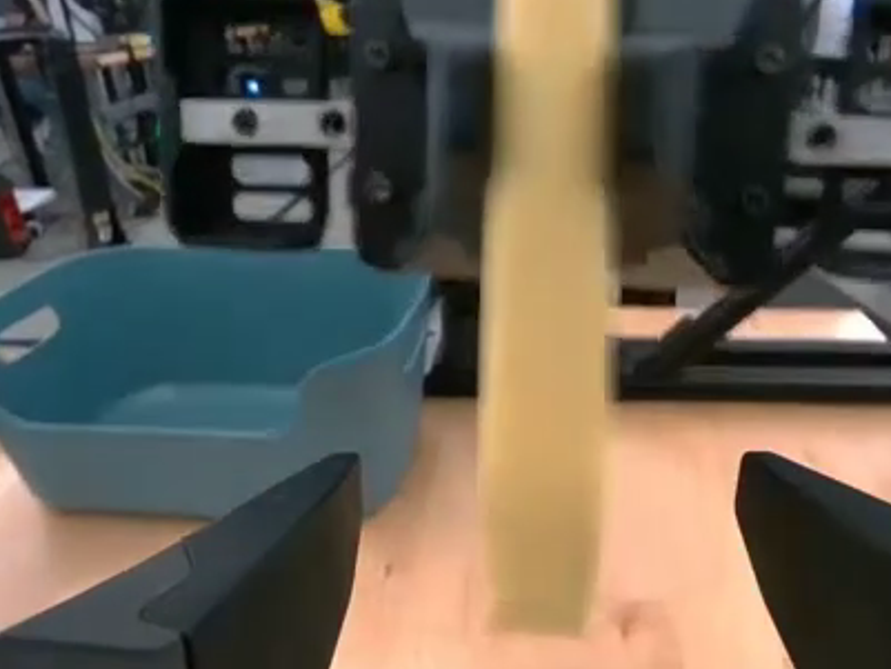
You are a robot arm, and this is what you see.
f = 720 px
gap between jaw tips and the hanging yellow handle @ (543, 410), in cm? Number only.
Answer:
1.6
